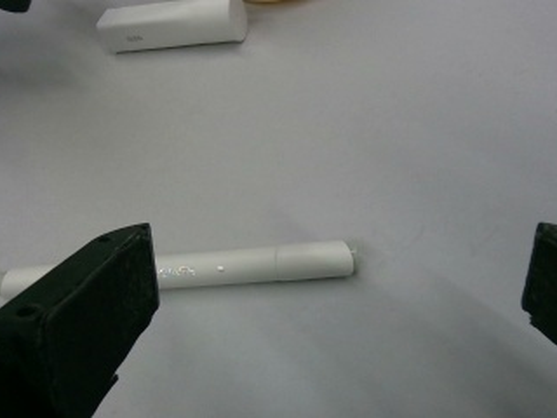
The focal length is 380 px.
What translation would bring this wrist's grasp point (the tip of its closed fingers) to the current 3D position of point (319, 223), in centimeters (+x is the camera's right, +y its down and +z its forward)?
(0.0, -0.3, 3.7)

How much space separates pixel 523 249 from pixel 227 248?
109 mm

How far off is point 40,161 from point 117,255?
16.7 centimetres

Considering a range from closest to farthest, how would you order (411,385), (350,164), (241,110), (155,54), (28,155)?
(411,385) → (350,164) → (241,110) → (28,155) → (155,54)

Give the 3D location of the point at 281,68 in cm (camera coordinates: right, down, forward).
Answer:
(0.2, -7.5, 20.3)

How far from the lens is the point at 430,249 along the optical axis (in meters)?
0.13

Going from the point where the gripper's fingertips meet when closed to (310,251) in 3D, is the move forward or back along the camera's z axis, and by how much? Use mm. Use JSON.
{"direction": "forward", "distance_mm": 20}

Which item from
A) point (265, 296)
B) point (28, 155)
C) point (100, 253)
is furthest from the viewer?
point (28, 155)

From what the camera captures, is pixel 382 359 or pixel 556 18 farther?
pixel 556 18

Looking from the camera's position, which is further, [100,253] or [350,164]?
[350,164]

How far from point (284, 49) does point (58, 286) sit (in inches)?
7.15

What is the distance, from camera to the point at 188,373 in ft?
0.43

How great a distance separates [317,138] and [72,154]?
131 mm

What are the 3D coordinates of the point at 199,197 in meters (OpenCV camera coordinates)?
(-0.035, -0.005, 0.170)

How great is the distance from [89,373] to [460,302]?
0.11 meters

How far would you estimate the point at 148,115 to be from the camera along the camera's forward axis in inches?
8.20

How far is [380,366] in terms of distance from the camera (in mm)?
117

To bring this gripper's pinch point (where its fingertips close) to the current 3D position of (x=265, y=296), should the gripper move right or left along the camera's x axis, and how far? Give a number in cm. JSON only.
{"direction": "left", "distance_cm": 2.1}

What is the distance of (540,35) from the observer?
173mm

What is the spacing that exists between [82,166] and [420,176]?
16.5 cm

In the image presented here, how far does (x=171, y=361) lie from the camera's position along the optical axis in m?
0.14

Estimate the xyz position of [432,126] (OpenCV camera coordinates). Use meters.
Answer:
(0.067, -0.036, 0.160)

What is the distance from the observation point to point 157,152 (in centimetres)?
19.2

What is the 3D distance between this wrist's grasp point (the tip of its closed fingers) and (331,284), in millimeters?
30

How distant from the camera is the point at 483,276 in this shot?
123 millimetres

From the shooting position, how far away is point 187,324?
0.14 meters

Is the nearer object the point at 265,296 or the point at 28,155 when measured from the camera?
the point at 265,296
